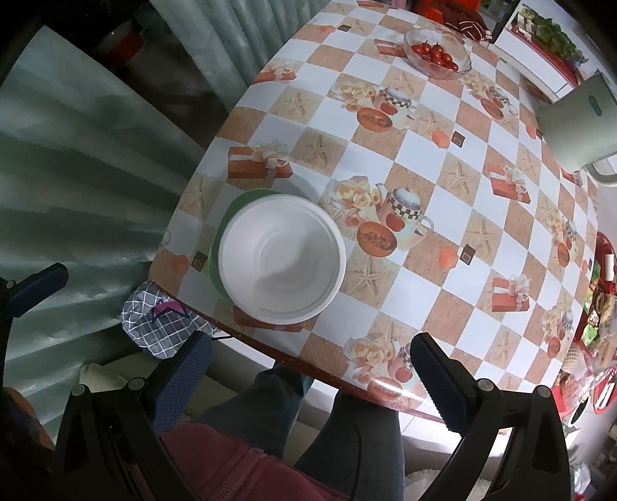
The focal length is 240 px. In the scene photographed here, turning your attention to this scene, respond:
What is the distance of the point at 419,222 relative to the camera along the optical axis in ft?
0.842

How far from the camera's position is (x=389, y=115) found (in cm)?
25.6

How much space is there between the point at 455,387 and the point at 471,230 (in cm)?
24.5

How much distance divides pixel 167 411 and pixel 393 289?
24.7 centimetres

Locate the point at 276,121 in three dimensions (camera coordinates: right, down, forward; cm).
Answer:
(-4.0, -16.4, 27.2)

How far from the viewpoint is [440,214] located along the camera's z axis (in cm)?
25.2

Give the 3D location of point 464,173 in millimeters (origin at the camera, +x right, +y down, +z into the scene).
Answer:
(197, -100, 247)

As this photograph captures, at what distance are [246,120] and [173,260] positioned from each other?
209 millimetres

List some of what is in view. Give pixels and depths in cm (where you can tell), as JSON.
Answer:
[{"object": "white box", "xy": [532, 61]}, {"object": "green plate", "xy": [226, 216]}, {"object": "red tray", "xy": [600, 294]}, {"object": "white bowl", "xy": [280, 262], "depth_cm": 25.7}]

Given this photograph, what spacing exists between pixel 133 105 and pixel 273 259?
16.69 inches

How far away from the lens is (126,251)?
1.656 ft

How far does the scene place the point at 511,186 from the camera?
0.235 meters

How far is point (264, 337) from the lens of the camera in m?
0.272

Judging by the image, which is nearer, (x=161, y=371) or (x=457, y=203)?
(x=161, y=371)

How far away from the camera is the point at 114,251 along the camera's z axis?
45.5 centimetres

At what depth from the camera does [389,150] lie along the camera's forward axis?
259mm

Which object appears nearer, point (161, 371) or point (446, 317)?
point (161, 371)
